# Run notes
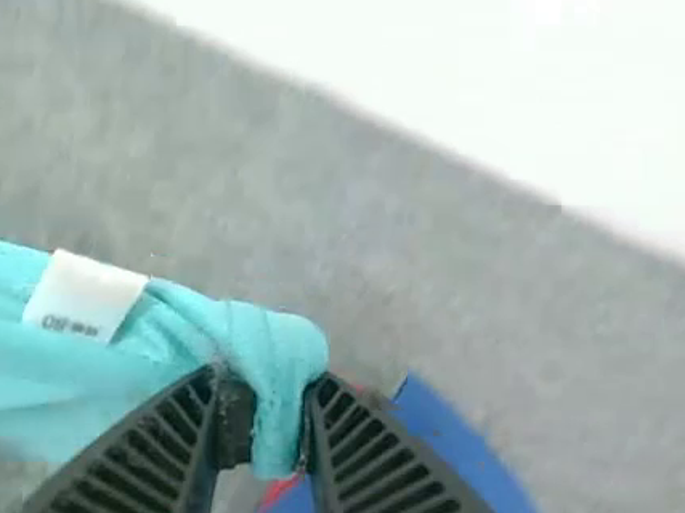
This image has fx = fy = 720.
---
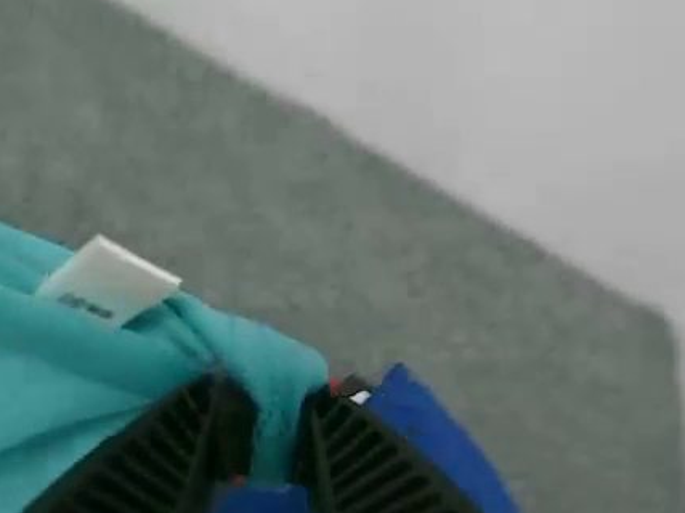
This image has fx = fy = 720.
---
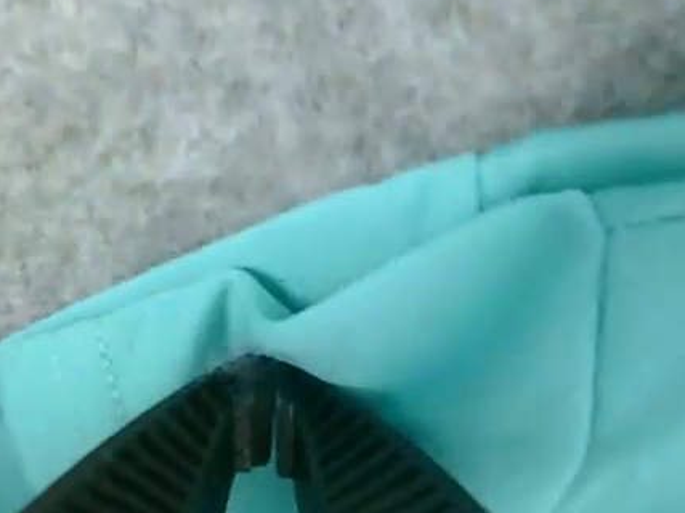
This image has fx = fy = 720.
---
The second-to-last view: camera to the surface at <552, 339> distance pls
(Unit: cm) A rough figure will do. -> 59
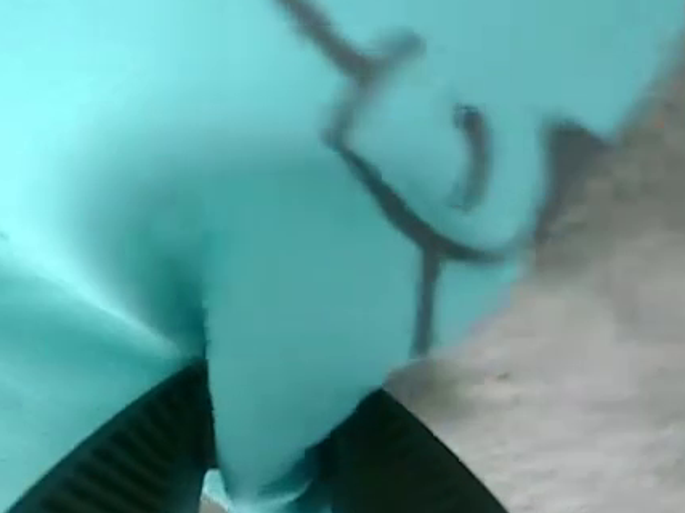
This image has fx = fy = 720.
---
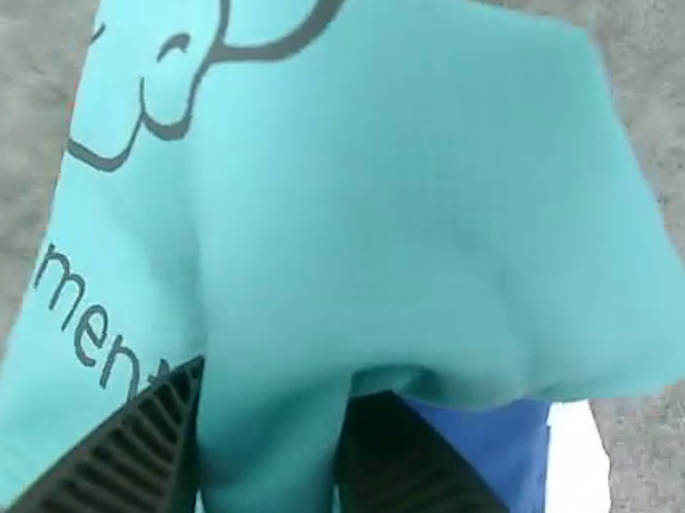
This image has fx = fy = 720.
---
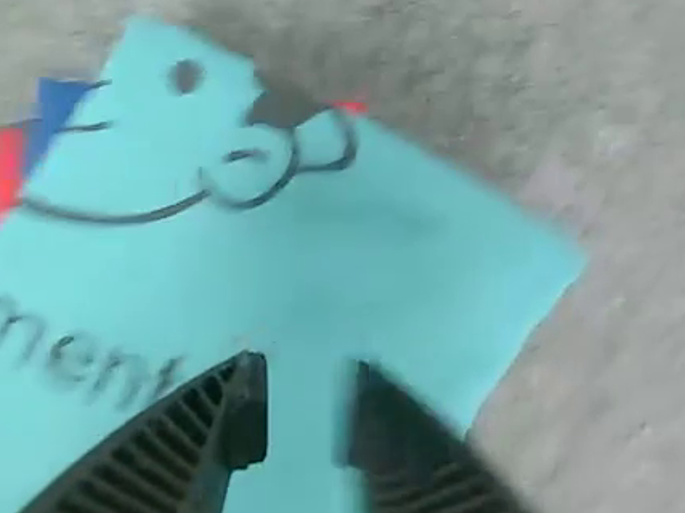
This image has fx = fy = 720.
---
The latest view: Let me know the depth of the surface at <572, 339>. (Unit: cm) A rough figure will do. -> 31
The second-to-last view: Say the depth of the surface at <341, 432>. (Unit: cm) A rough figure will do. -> 11
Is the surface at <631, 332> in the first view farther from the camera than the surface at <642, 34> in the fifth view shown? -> Yes
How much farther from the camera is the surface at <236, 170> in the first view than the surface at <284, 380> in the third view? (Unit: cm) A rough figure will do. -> 36
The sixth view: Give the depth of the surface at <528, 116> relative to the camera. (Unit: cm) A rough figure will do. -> 32
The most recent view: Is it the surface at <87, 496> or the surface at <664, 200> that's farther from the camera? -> surface at <664, 200>
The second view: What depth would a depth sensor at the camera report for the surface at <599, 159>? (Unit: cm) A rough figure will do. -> 59
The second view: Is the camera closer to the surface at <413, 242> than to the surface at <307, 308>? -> No
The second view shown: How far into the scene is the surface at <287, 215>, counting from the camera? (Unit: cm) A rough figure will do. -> 50
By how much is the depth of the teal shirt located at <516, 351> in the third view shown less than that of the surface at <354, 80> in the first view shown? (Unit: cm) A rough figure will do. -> 43
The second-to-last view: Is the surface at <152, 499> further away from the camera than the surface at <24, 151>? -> No
